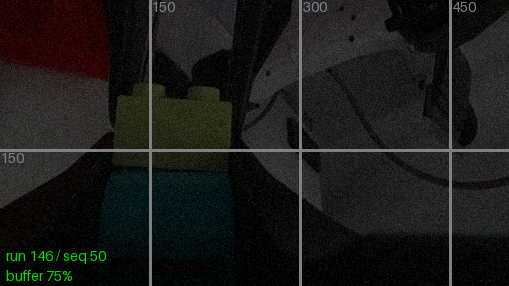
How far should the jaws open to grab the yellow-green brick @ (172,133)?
18 mm
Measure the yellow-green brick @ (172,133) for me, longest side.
30 mm
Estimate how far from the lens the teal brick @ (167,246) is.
103 mm
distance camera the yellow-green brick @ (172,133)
123 mm
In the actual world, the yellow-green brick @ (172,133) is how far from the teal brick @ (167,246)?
30 mm
